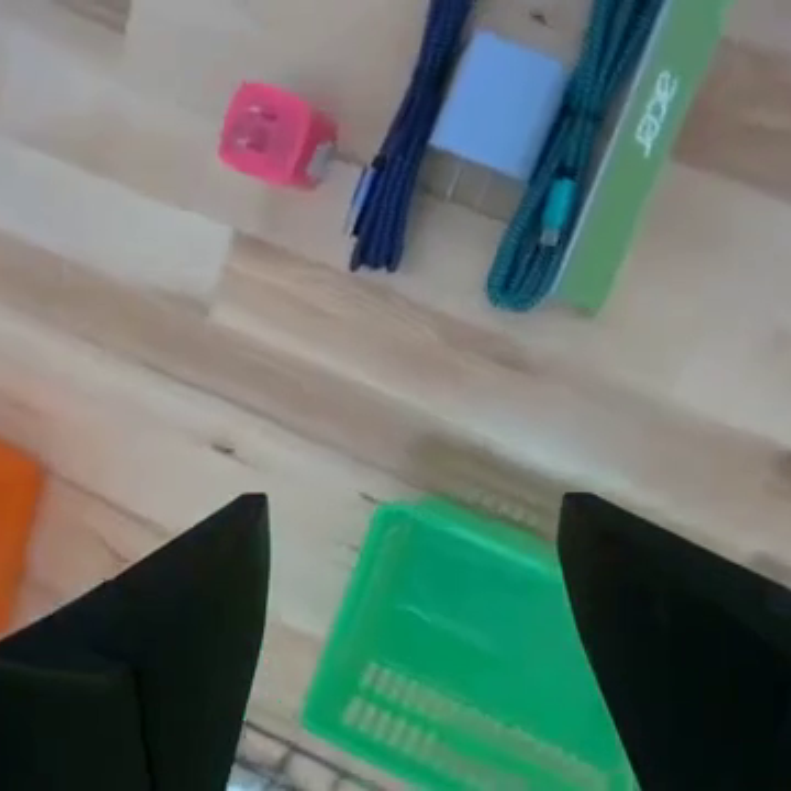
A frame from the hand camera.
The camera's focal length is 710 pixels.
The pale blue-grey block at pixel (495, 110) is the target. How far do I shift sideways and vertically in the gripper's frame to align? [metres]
The gripper should go 0.041 m right and 0.067 m up.
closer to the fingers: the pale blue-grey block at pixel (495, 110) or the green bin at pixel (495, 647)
The pale blue-grey block, it's closer.
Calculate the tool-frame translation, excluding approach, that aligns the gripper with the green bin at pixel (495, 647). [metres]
Aligning the claw with the green bin at pixel (495, 647) in the tool frame takes 0.054 m right and 0.165 m down.
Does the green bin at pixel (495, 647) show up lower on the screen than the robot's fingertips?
Yes.
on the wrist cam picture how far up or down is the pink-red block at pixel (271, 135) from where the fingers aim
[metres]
A correction of 0.058 m up.
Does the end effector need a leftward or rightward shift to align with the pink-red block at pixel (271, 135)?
Pretty sure it's left.
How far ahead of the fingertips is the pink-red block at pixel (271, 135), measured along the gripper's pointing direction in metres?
Roughly 0.200 m ahead of the tips.
